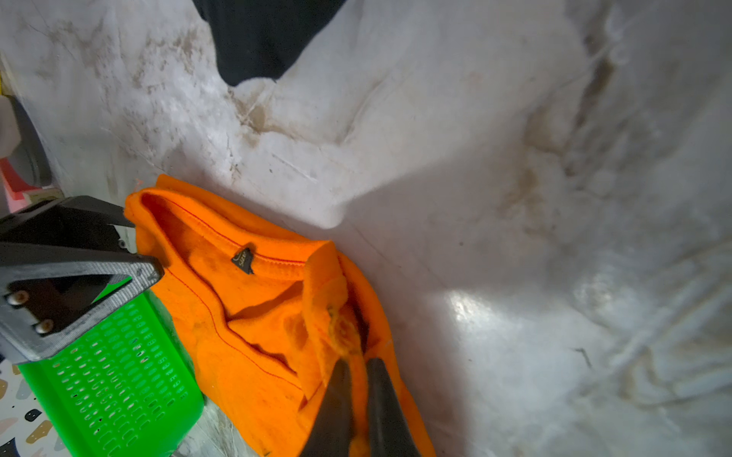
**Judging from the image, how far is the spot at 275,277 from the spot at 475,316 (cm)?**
10.0 cm

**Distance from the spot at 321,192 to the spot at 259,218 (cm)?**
4.7 cm

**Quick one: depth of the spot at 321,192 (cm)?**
12.7 cm

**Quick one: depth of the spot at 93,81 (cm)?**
21.1 cm

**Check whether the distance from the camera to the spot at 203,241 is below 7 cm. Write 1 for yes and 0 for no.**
0

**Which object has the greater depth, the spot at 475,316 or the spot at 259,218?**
the spot at 259,218

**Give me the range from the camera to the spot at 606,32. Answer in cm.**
6.5 cm

